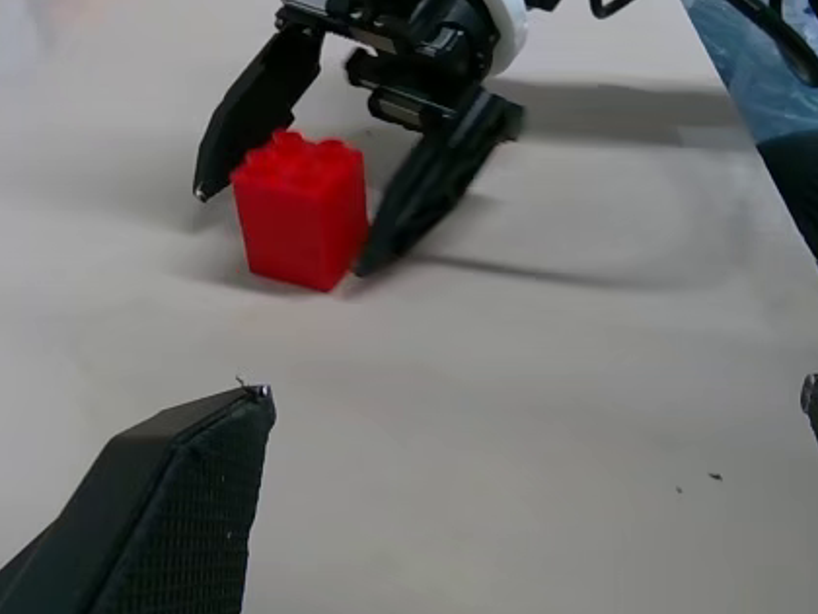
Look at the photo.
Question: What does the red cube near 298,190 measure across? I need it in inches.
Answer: I'd say 1.7 inches.

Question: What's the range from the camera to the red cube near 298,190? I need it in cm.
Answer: Its depth is about 23.0 centimeters.

